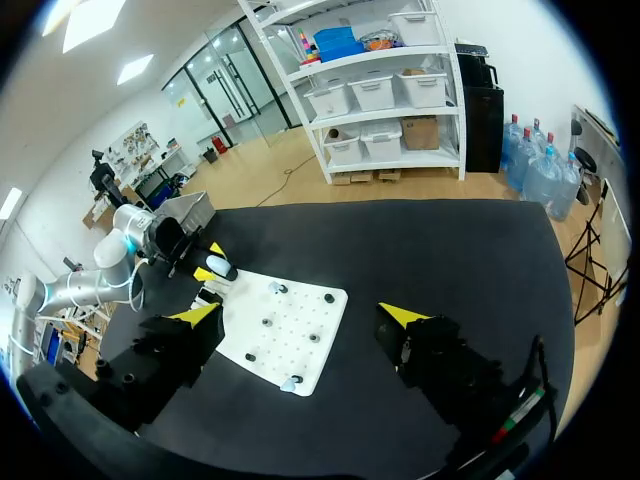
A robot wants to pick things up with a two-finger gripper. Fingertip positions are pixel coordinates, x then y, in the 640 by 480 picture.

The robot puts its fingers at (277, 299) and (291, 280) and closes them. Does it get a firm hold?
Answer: Yes

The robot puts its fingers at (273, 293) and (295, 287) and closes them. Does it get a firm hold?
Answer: No

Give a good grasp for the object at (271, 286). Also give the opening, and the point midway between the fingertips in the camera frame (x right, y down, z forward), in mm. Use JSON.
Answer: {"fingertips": [[269, 302], [288, 274]], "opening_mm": 55, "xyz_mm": [-45, 89, 331]}

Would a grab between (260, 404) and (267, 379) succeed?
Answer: No

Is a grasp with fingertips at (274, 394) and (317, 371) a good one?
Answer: Yes

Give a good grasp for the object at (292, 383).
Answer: [[283, 381], [309, 386]]

